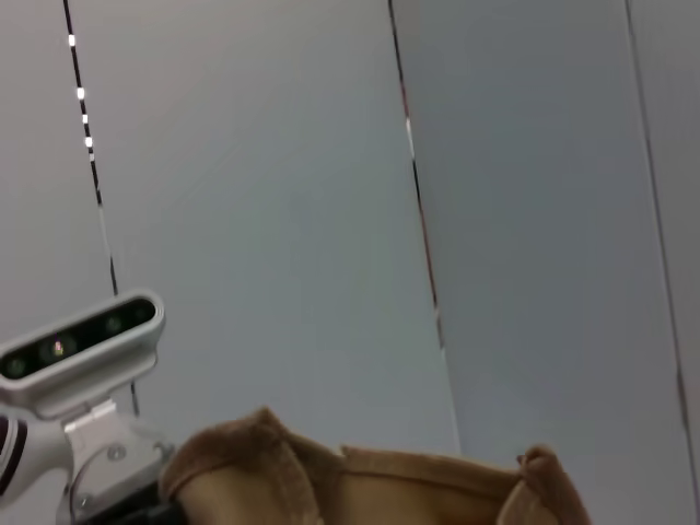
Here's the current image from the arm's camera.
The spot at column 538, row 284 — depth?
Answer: Its depth is about 0.69 metres.
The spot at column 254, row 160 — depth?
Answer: Its depth is about 0.81 metres.
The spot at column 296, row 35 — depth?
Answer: Its depth is about 0.83 metres.
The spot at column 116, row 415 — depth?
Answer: Its depth is about 0.36 metres.
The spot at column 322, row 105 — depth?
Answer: Its depth is about 0.84 metres.
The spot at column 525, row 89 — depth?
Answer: Its depth is about 0.65 metres.
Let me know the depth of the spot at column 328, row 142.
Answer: It's about 0.85 metres away.
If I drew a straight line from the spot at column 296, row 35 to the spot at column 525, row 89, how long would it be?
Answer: Approximately 0.32 metres.
